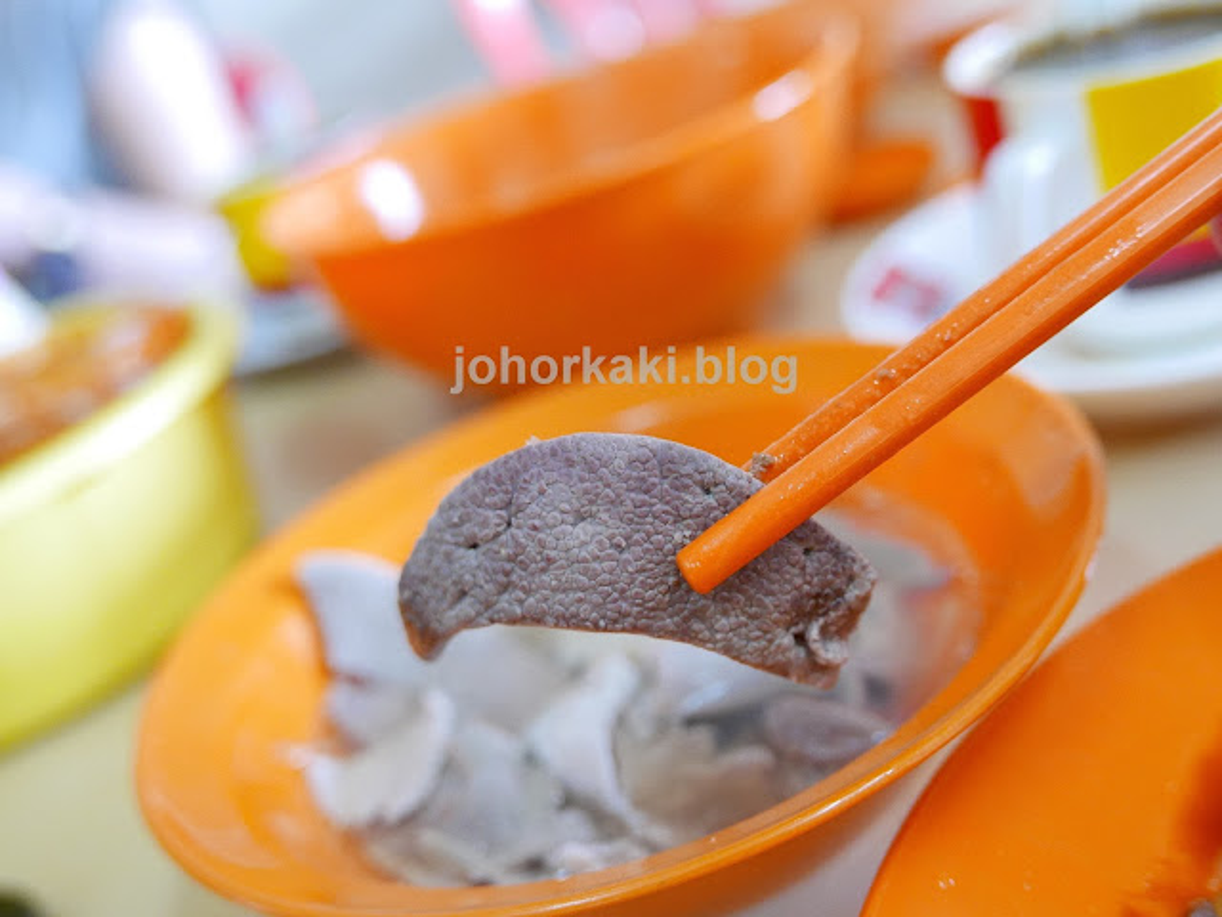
Estimate depth: the slice of pork liver located at (625,556). In cm, please. Tell me briefly.

Close to 24.8 cm.

Estimate depth: the food in bowl located at (585,726). In cm, please. Tell me briefly.

Close to 28.3 cm.

Whats the length of the food in bowl located at (585,726)
In cm, please. Tell me briefly.

About 10.8 cm, I think.

How long is the slice of pork liver located at (625,556), measured along its longest visible side? In cm, please. Tell me briefly.

Looks like 6.4 cm.

